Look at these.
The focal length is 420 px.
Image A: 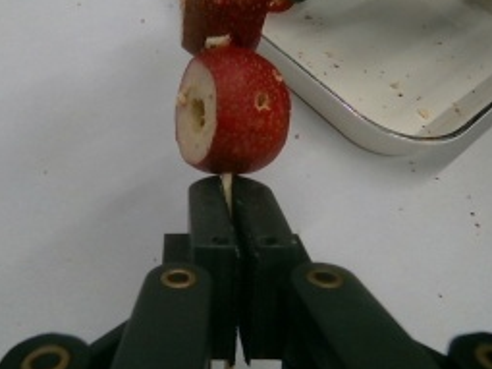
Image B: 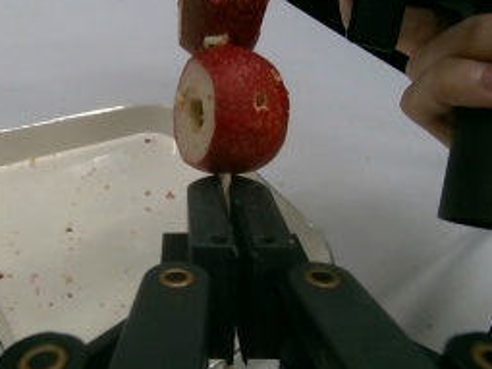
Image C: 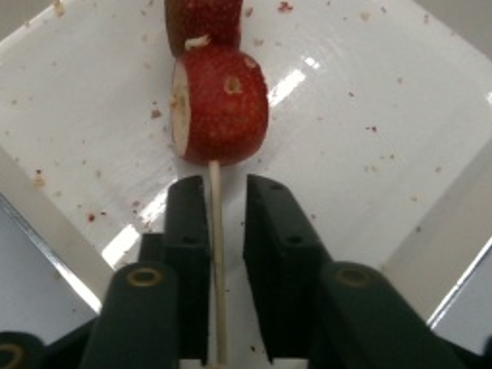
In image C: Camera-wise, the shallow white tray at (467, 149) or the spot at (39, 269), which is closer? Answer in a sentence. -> Comparing how far the shallow white tray at (467, 149) and the spot at (39, 269) are from the camera, the nearer is the spot at (39, 269).
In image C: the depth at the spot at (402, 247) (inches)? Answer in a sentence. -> Seen from the camera, the spot at (402, 247) lies at a depth of 5.0 inches.
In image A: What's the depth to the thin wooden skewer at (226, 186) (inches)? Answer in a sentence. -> Seen from the camera, the thin wooden skewer at (226, 186) lies at a depth of 3.9 inches.
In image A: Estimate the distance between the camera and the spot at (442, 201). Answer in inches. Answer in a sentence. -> Along the camera's viewing axis, the spot at (442, 201) is 6.8 inches out.
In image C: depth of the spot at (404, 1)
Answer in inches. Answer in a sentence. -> The photo places the spot at (404, 1) at a depth of 6.0 inches.
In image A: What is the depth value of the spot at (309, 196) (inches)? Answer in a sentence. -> The depth of the spot at (309, 196) is 6.3 inches.
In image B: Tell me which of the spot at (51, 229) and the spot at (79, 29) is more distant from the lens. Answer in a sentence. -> Comparing how far the spot at (51, 229) and the spot at (79, 29) are from the camera, the farther is the spot at (79, 29).
